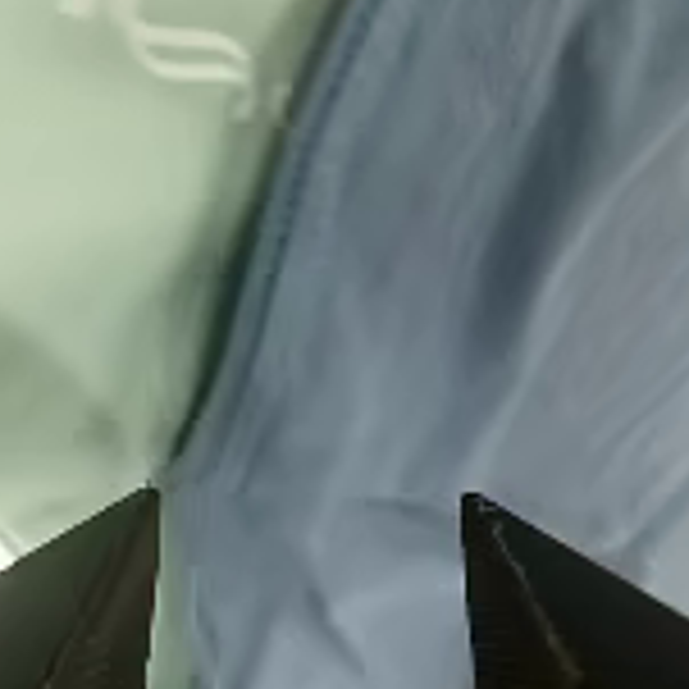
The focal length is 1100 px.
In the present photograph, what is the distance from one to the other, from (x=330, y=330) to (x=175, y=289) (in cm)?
4.4

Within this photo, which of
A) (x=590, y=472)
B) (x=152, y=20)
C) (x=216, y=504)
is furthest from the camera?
(x=590, y=472)

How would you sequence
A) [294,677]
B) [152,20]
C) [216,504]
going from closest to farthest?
1. [152,20]
2. [216,504]
3. [294,677]

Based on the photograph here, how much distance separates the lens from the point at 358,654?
0.953 ft

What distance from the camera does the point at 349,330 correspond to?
0.708 feet

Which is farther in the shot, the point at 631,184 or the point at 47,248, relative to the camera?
the point at 631,184

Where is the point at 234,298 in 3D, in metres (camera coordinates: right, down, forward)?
(-0.019, -0.008, 0.187)

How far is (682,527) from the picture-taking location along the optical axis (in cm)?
45.2

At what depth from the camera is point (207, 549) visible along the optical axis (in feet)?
0.715

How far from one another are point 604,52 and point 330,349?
0.286 ft

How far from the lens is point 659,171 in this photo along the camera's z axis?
28.0 cm

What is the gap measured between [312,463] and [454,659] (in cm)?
14.0

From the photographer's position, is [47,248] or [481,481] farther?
[481,481]

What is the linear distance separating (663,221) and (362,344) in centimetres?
11.5

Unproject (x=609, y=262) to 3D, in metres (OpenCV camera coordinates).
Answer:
(0.068, -0.021, 0.284)

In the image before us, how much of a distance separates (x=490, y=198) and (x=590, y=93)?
0.111 feet

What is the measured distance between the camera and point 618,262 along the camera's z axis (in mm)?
288

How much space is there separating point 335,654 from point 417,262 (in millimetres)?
114

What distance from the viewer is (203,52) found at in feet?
0.514

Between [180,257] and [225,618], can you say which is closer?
[180,257]

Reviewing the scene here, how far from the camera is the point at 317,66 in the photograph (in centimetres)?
17.4

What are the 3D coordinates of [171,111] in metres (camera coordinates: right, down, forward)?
(-0.025, -0.033, 0.158)

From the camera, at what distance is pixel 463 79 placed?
0.203 metres
